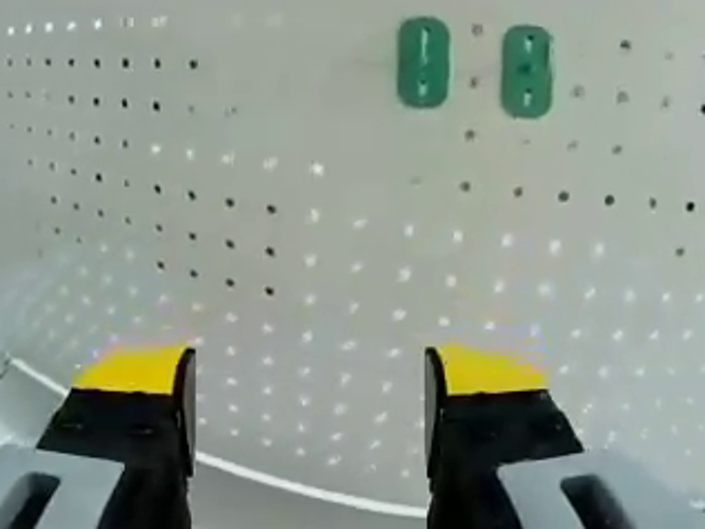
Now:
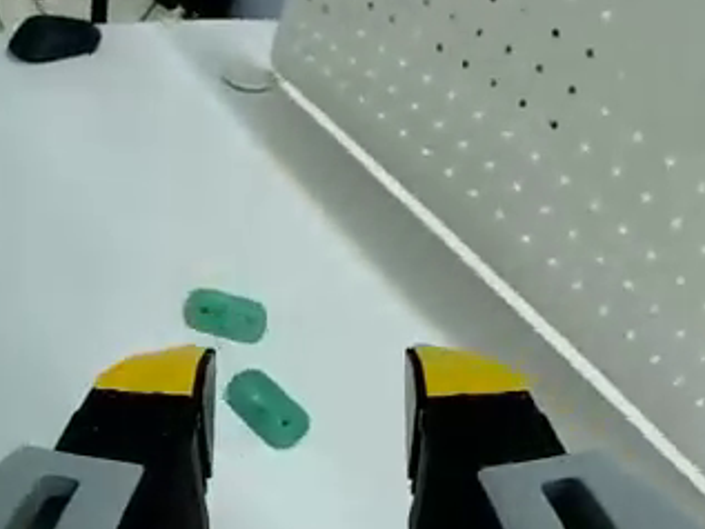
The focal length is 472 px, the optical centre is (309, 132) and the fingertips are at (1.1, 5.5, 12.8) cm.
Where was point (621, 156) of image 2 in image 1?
[351, 291]
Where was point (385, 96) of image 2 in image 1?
[109, 319]
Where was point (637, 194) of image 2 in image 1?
[388, 316]
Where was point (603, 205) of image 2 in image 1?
[359, 341]
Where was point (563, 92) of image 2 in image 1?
[265, 257]
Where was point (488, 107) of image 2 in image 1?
[203, 297]
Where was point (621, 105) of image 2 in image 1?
[327, 248]
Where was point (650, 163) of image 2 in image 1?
[385, 285]
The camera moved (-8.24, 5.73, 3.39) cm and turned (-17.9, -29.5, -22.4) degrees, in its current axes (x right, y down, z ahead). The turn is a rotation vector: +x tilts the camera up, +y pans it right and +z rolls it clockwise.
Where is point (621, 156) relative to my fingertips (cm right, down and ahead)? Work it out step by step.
Match in image 1: (351, 291)
Lens distortion: too large to triangulate
Depth ≈ 23.4 cm
Right of the camera ≈ 18.4 cm
Down from the camera ≈ 1.4 cm
Offset = (right, down, depth) - fingertips = (18.4, 1.4, 23.4) - (1.1, 5.5, 12.8) = (17.3, -4.1, 10.6) cm
Would closing now pinch that exact spot? no
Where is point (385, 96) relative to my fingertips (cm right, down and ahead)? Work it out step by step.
Match in image 1: (109, 319)
Lens distortion: too large to triangulate
Depth ≈ 37.9 cm
Right of the camera = (x - centre x) * depth / focal length = (385 - 309) * 37.9 / 472 = 6.1 cm
Down from the camera = (y - centre y) * depth / focal length = (96 - 132) * 37.9 / 472 = -2.9 cm
Offset = (right, down, depth) - fingertips = (6.1, -2.9, 37.9) - (1.1, 5.5, 12.8) = (5.0, -8.4, 25.1) cm
Would closing now pinch that exact spot? no
